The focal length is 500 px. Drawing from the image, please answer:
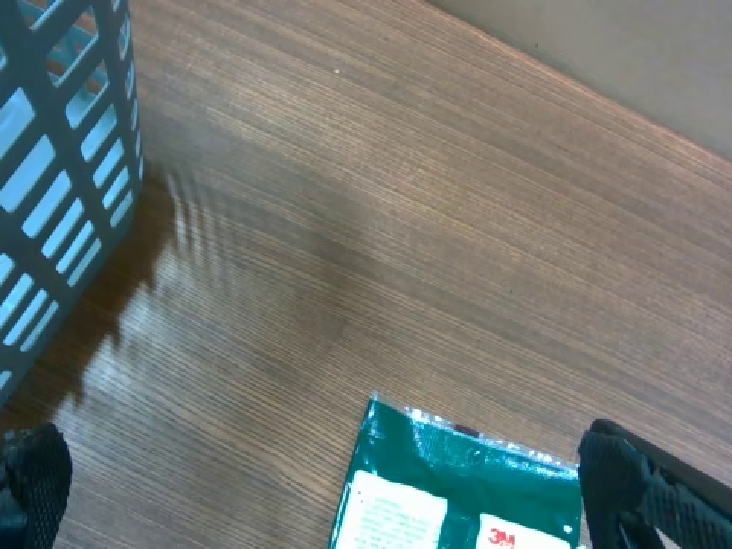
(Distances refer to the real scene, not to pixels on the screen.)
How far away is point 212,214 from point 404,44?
21.4cm

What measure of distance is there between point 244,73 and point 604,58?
0.28 meters

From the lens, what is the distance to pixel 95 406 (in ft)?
0.86

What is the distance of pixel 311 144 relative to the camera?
351 mm

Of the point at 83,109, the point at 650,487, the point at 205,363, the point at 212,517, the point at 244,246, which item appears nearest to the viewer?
the point at 650,487

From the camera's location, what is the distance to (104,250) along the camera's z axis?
10.18 inches

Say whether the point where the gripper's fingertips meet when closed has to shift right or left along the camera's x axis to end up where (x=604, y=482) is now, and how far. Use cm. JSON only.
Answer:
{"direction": "right", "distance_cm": 4.9}

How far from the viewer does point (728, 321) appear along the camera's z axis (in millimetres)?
376

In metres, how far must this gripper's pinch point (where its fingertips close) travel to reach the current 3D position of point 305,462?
0.20

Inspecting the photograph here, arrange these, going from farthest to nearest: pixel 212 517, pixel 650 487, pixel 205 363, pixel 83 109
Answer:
pixel 205 363
pixel 212 517
pixel 83 109
pixel 650 487

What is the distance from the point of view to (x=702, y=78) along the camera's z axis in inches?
15.34

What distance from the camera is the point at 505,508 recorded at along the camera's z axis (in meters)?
0.28

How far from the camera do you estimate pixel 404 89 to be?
386 mm

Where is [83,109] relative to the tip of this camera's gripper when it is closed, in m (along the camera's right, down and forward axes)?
(-0.095, -0.095, 0.078)

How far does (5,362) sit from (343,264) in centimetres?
19.2

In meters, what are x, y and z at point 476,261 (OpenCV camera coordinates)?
(0.075, -0.009, 0.347)

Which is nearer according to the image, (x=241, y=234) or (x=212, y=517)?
(x=212, y=517)

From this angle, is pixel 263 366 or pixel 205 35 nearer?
pixel 263 366

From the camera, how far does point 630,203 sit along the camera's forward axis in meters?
0.39

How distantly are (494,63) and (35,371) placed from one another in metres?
0.40

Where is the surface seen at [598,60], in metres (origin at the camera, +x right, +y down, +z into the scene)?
(0.186, -0.173, 0.411)

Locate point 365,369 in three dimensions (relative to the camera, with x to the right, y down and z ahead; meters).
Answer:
(-0.001, 0.058, 0.303)

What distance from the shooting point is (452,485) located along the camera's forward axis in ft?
0.92

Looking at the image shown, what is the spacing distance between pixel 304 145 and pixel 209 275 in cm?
11.6

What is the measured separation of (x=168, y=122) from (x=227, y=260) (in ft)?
0.36

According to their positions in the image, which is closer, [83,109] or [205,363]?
[83,109]

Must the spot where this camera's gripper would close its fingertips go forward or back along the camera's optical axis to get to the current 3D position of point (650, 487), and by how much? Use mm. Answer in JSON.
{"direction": "back", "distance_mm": 17}
